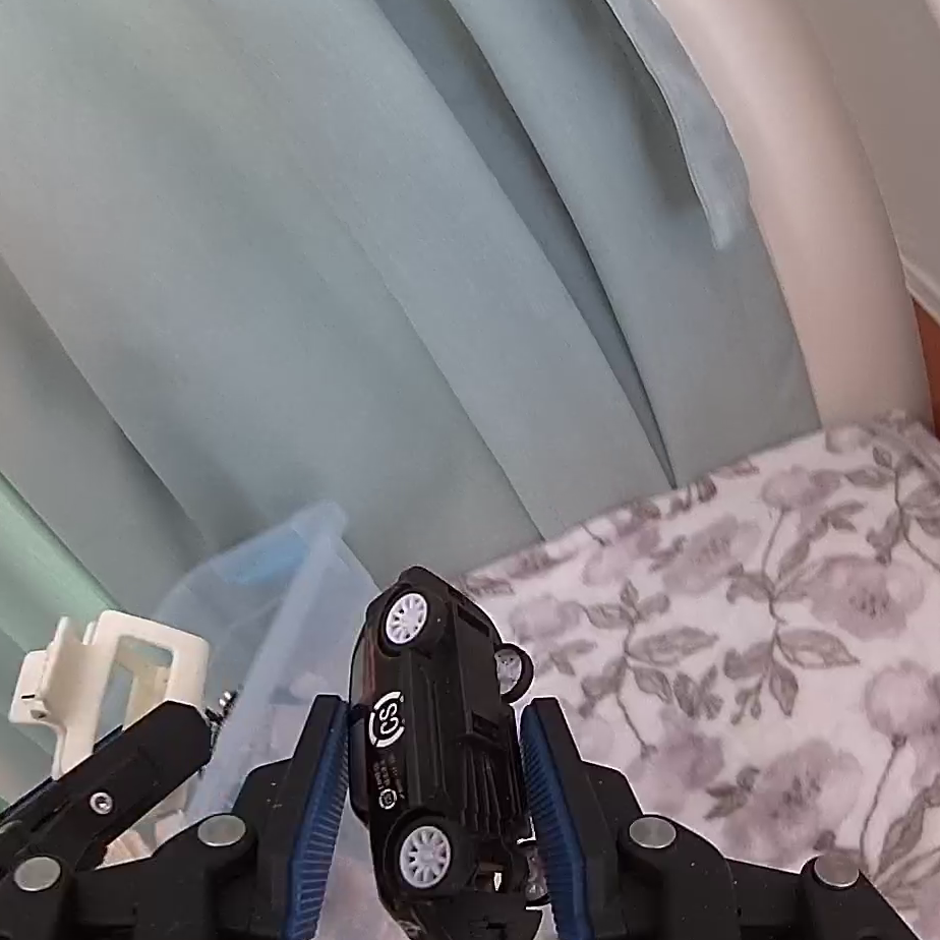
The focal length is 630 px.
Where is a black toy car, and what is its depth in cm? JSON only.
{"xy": [436, 779], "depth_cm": 8.7}
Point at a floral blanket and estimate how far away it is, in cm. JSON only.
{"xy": [759, 641], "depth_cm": 31.9}
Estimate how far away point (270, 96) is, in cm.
27.2
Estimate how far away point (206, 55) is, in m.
0.27
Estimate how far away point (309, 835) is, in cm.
7.8
